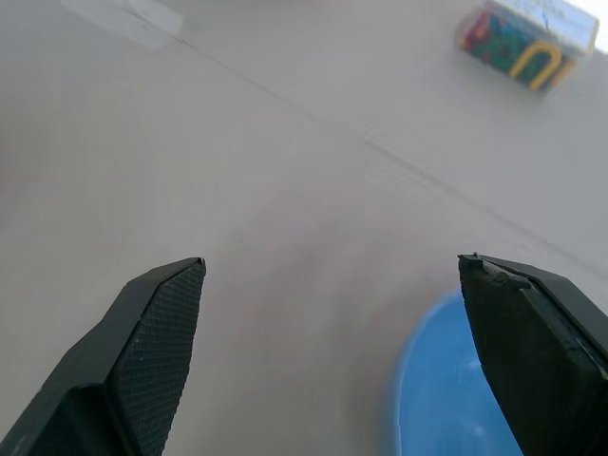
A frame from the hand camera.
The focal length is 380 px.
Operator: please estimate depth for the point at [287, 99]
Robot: 30.0 centimeters
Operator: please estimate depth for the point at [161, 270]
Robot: 8.8 centimeters
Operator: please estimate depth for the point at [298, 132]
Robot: 28.3 centimeters
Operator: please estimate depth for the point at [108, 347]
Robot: 6.1 centimeters
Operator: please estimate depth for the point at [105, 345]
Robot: 6.2 centimeters
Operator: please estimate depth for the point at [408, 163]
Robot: 30.0 centimeters
